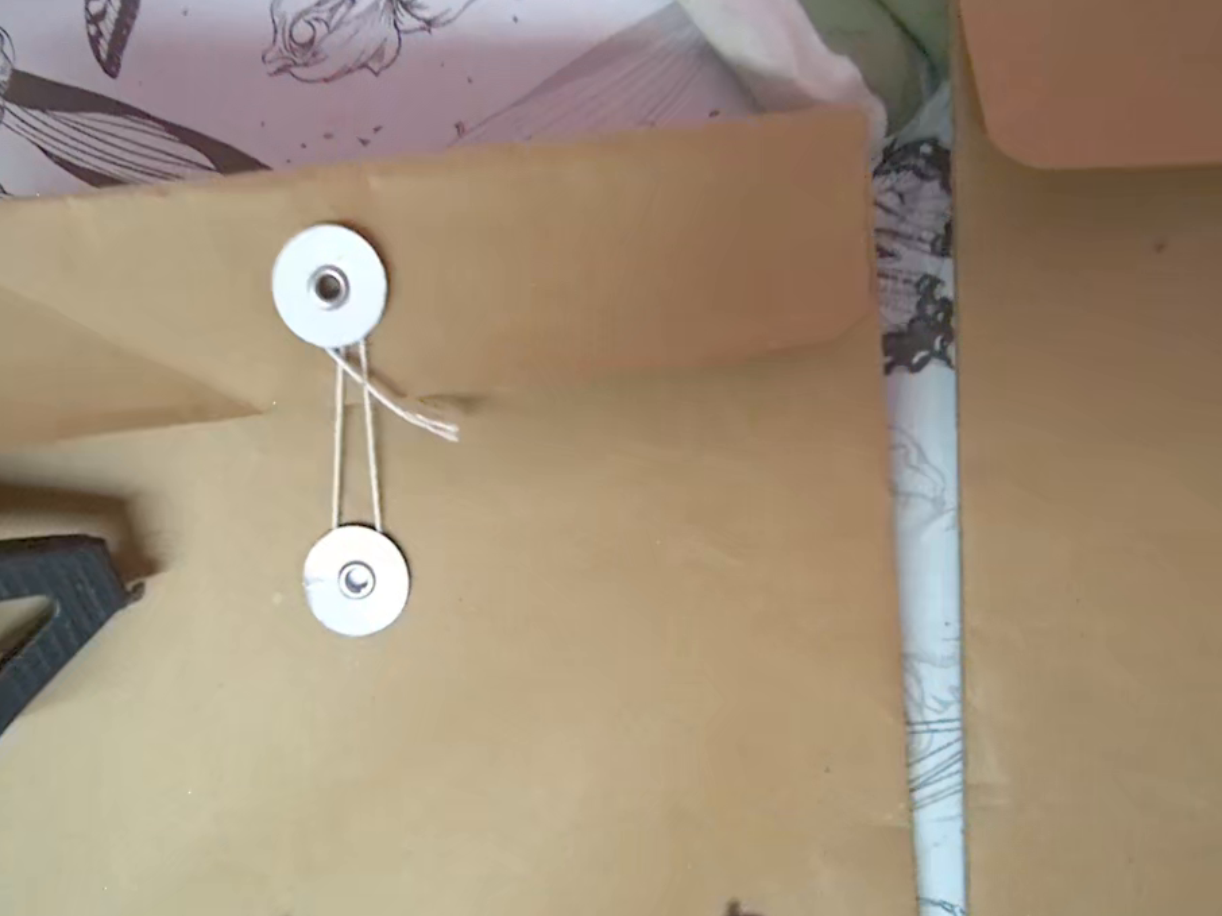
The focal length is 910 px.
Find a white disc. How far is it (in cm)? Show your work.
Pixel: (356, 567)
Opposite edges: (356, 525), (356, 636)
Size in the image = 636 - 525 = 111 px
Physical size ≈ 2.5 cm
Depth = focal length · physical size / size in the image = 910 · 2.5 / 111 = 20.5 cm
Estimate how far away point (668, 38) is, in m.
0.23
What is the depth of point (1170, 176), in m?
0.18
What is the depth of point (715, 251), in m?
0.18
